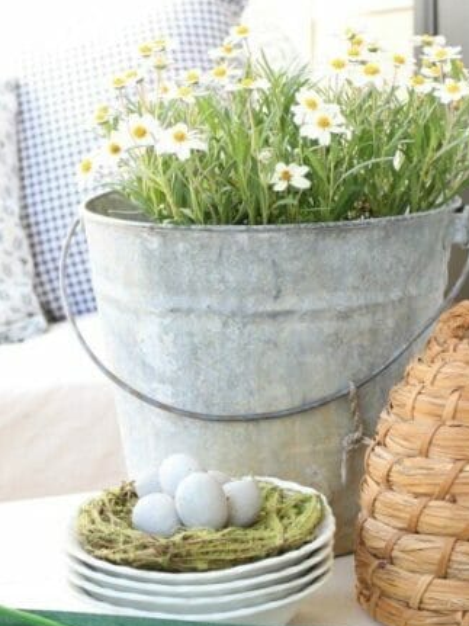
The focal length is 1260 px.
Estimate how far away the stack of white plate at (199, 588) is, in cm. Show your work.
Opposite edges: (66, 552), (335, 552)
Actual size ~ 17.3 cm
Apparent size = 335 - 66 = 269 px
Depth = focal length * actual size / apparent size = 1260 * 17.3 / 269 = 81.0 cm
